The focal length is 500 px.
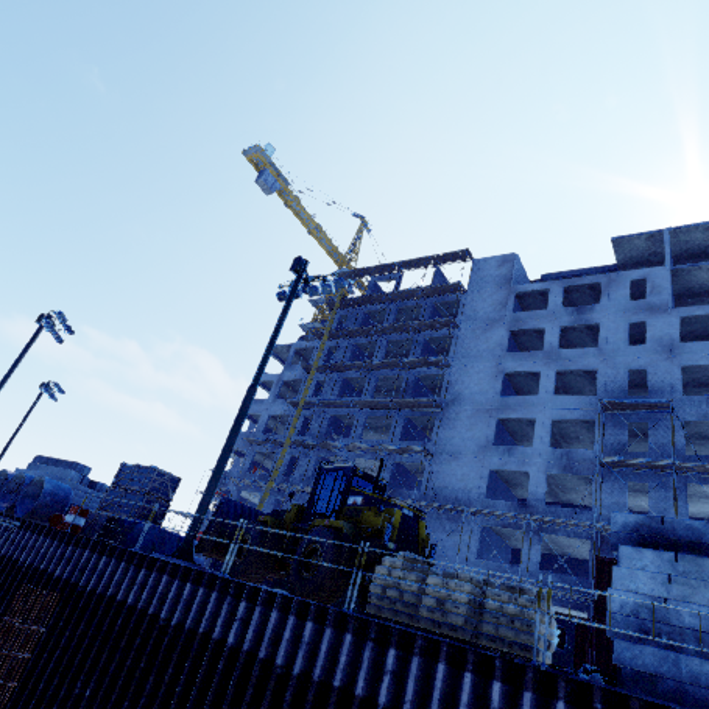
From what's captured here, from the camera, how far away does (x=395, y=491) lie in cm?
3879

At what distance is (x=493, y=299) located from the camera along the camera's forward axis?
144ft

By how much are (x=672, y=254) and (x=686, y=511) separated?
73.4 feet

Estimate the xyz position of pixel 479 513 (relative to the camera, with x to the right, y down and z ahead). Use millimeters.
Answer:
(8478, 10759, 33707)

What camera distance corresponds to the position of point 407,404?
4139 cm

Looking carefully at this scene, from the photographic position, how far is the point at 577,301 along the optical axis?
42.4 metres

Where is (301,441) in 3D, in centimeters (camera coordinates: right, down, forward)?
(-466, 775, 4470)

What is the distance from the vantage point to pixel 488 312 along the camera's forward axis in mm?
43318

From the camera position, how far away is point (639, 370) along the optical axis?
33.7 metres

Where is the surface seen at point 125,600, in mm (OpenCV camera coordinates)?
(-6204, 6682, 13883)

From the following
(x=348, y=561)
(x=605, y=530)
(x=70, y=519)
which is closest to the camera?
(x=348, y=561)

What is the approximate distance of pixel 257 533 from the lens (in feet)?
54.8

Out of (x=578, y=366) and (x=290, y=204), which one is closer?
(x=578, y=366)

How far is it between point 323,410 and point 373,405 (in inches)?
233

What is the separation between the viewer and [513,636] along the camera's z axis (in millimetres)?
9310

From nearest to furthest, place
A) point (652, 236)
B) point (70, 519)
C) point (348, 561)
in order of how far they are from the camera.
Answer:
point (348, 561) → point (70, 519) → point (652, 236)

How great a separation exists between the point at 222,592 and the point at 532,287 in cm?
3705

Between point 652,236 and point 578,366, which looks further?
point 652,236

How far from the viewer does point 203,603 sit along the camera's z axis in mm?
12371

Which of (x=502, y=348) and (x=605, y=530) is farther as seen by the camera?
(x=502, y=348)

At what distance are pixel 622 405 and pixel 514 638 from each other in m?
27.1

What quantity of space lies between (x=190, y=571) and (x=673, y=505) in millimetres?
25893

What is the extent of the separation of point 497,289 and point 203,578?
37.3 meters
